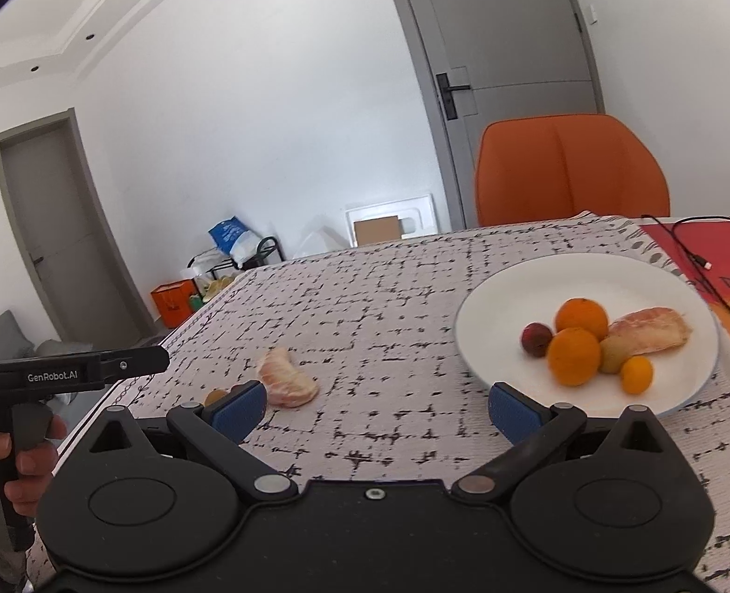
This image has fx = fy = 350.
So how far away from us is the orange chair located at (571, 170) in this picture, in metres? About 0.665 metres.
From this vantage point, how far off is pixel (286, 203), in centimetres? About 193.3 centimetres.
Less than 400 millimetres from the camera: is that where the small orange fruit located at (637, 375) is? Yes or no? Yes.
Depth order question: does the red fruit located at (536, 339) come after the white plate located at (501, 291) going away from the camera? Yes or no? No.
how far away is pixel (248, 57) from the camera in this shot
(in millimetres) About 1536 millimetres.
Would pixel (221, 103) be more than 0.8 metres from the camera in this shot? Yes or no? Yes.
